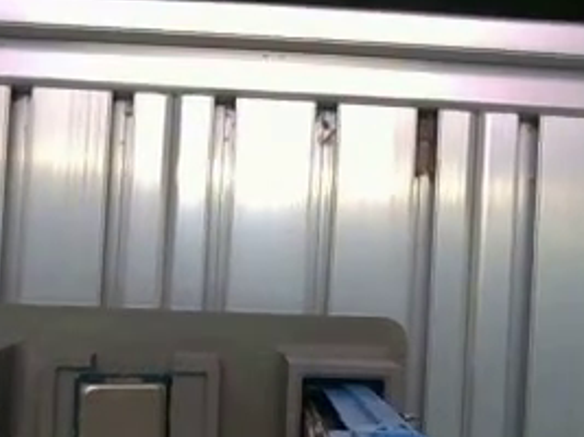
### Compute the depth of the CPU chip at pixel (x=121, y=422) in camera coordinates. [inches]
12.4

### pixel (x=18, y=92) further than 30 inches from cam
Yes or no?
no

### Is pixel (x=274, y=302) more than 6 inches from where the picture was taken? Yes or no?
yes

